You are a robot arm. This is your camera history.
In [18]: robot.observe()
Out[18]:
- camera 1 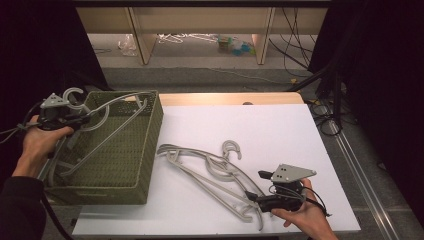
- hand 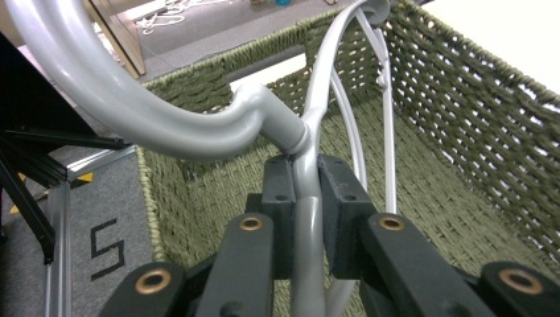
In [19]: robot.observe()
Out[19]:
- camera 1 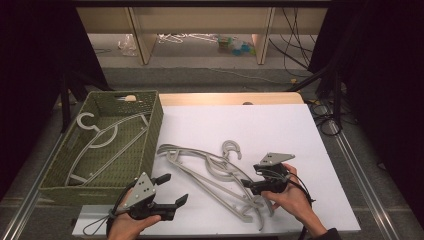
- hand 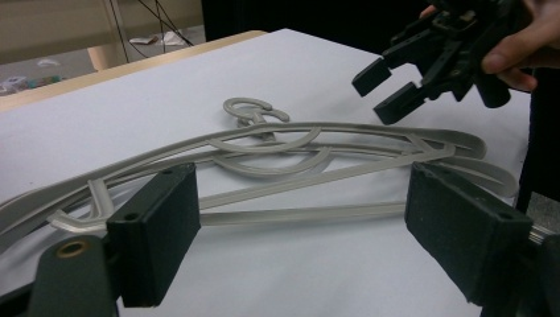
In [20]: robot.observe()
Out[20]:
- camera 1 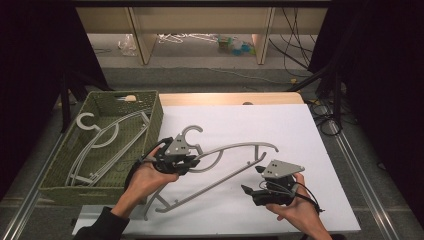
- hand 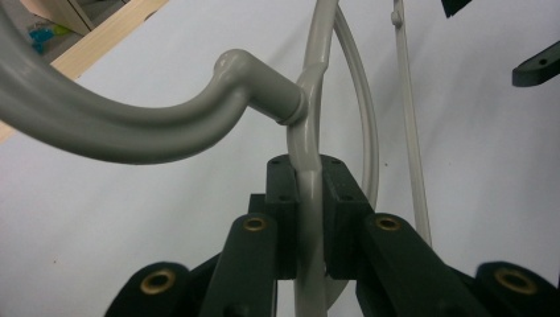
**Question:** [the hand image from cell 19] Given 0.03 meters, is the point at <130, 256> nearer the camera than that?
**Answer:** no

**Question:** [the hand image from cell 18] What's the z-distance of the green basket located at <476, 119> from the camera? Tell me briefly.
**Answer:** Maybe 0.232 meters.

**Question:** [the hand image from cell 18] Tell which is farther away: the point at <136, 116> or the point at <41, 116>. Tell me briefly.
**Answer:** The point at <41, 116>, by depth.

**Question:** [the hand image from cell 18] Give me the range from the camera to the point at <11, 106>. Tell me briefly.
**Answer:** I'd estimate 0.952 meters.

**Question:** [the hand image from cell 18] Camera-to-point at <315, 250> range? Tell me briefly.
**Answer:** It's roughly 0.086 meters from the lens.

